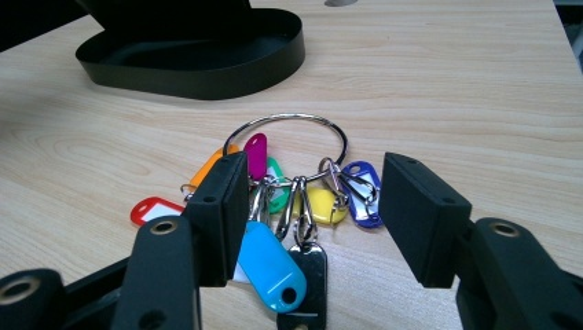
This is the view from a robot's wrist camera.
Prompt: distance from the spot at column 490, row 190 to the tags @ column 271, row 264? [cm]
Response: about 12.7 centimeters

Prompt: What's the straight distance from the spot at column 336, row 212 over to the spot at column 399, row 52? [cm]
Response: about 21.0 centimeters

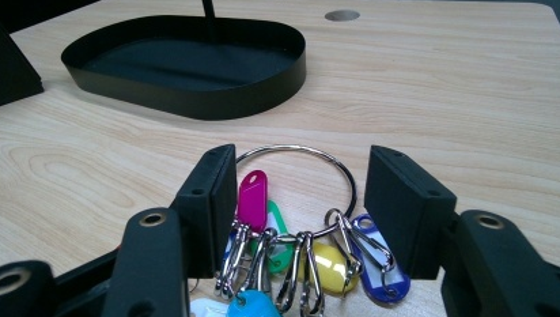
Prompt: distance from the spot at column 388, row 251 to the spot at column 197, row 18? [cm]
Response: about 36.3 centimeters

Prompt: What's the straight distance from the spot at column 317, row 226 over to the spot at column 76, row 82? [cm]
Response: about 31.0 centimeters

